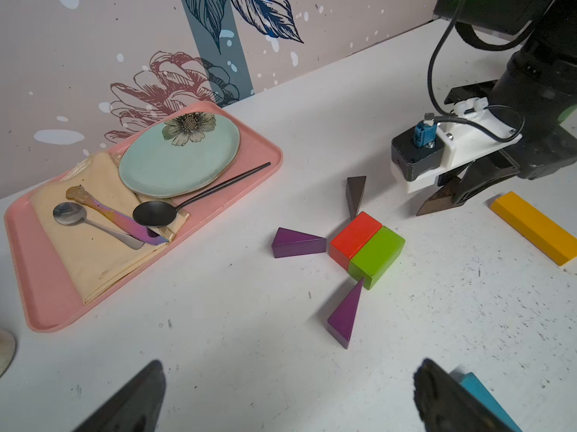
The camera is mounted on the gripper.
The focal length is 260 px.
<question>In the real world, how wide is the yellow bar? (Unit: inches) Just the number.</question>
<answer>1.3</answer>
<question>Calculate the distance from the yellow bar at [533, 225] to the red block at [363, 228]. (Unit: inches) Just the number.</question>
<answer>7.6</answer>
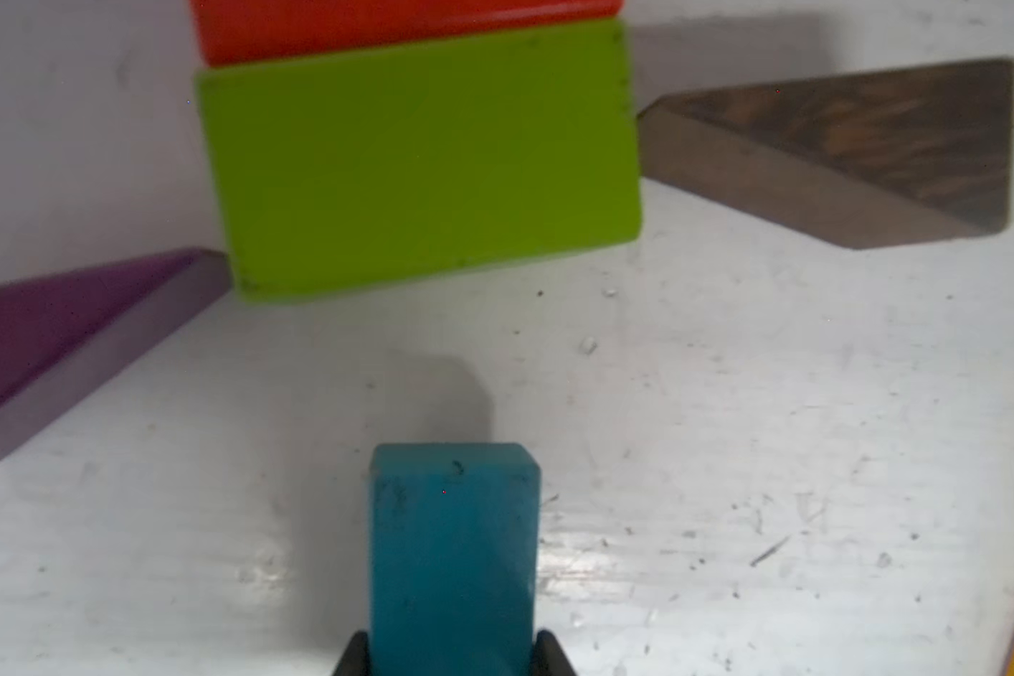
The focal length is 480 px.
<question>Calculate the distance from the red block at [272, 6] to the green block at [416, 159]. (Unit: inches) Just the number.</question>
<answer>1.0</answer>
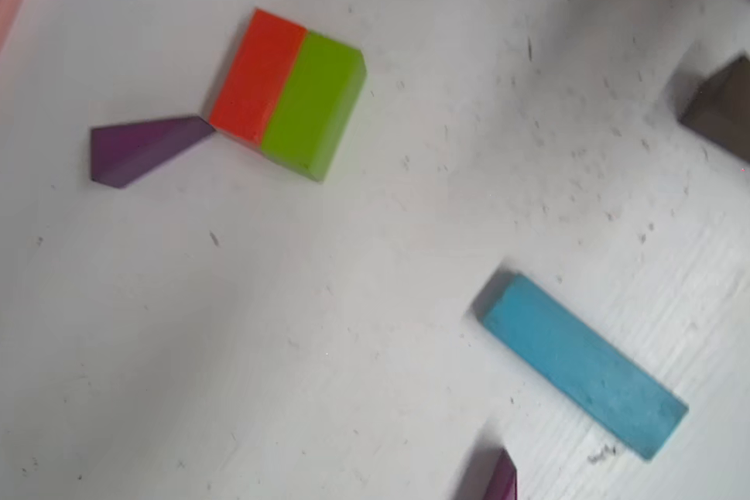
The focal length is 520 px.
<question>Calculate the distance from the red block at [271, 40] to the green block at [323, 89]. (Unit: inches) Just the number.</question>
<answer>1.4</answer>
